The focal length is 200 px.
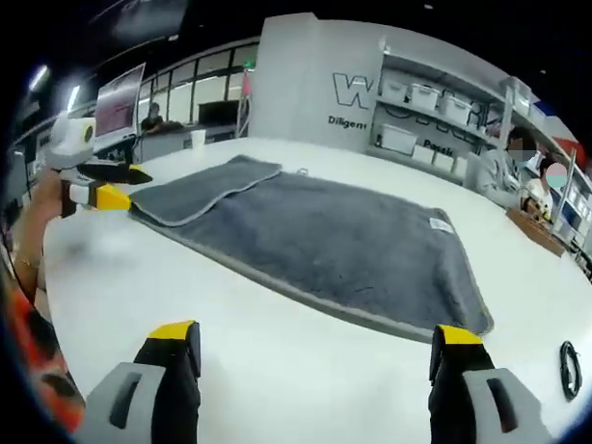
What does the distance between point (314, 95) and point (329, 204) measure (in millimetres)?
2634

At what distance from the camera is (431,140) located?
2.064 metres

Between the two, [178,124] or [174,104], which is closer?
[178,124]

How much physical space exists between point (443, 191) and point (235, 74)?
13.210ft

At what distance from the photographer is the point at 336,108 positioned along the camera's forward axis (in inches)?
93.37

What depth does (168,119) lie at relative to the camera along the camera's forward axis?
4071 mm

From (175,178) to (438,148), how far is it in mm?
2825

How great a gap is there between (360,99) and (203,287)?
2787mm

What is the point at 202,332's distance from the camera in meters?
0.130

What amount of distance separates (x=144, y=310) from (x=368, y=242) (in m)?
0.265

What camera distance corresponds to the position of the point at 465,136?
5.942ft

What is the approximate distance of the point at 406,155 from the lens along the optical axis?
1917mm

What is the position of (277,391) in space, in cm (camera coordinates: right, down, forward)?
(-1.5, 10.9, 9.8)

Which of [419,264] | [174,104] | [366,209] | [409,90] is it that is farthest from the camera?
[174,104]

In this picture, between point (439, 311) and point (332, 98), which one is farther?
point (332, 98)

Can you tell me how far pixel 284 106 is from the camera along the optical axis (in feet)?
8.153

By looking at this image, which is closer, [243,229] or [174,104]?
[243,229]

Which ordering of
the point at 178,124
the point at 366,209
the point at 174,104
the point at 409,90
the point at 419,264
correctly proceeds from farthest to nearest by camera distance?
the point at 174,104 > the point at 178,124 > the point at 409,90 > the point at 366,209 > the point at 419,264

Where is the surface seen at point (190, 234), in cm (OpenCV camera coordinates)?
(-13.4, 1.4, 23.3)

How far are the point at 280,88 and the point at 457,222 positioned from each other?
279.1 centimetres

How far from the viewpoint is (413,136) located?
185.2 cm

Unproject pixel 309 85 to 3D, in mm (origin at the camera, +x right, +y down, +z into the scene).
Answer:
(141, -1857, 2302)

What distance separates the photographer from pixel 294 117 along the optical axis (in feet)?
8.339
